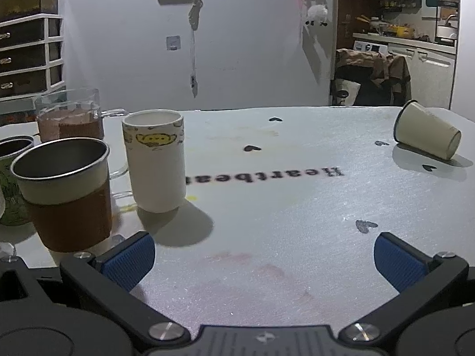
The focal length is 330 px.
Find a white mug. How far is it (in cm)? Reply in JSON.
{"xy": [152, 132], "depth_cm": 30.5}
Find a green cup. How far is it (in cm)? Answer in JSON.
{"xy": [6, 146], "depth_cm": 31.4}
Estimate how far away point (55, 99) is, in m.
0.315
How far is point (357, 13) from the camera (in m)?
3.402
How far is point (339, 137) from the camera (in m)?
0.604
